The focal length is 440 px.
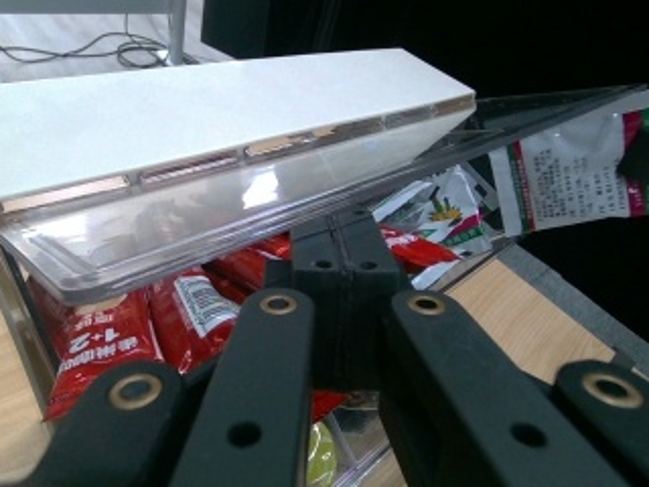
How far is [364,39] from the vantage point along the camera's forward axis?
1.463 metres

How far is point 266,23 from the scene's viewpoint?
1738 millimetres

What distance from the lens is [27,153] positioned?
134 mm

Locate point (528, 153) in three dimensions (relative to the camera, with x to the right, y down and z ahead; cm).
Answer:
(10.5, -4.7, 23.4)

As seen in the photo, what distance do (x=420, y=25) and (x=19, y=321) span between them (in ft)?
4.560

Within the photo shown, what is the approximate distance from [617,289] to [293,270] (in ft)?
4.493

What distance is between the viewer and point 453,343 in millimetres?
68

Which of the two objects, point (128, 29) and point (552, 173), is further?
point (128, 29)

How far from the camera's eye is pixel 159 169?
0.499 ft

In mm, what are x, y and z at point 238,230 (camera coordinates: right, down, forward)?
(-20, -3, 100)

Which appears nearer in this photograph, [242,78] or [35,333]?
[35,333]

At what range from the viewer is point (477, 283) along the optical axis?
0.556m

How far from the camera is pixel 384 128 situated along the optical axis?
0.224m

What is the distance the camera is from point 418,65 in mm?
293

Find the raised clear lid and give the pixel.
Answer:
[203,218]

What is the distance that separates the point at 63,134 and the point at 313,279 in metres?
0.114

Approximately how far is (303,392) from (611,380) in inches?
1.68

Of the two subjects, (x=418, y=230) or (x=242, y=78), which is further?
(x=418, y=230)
